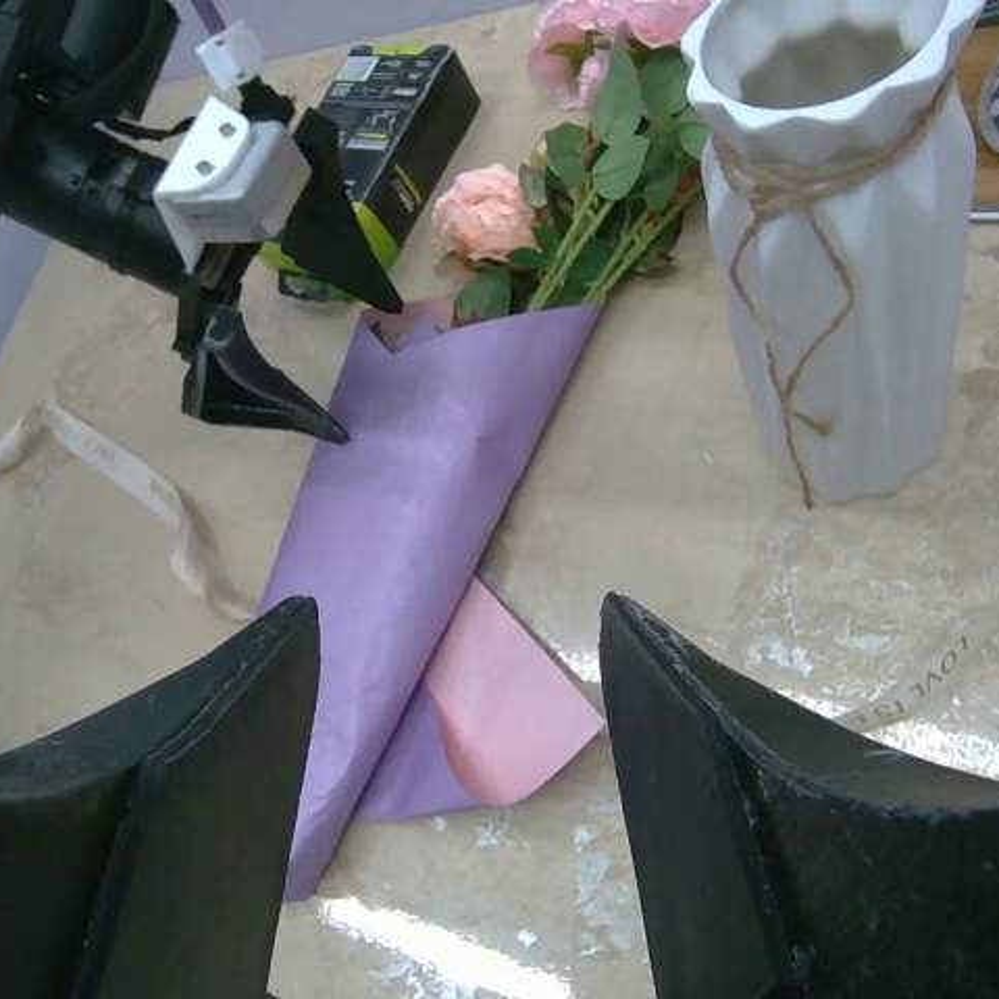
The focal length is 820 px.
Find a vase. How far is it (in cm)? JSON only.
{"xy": [837, 161], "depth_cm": 21.3}
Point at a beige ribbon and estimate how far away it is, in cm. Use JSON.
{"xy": [773, 188], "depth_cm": 22.7}
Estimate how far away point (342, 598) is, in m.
0.433
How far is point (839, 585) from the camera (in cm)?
38.2
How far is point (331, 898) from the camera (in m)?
0.431
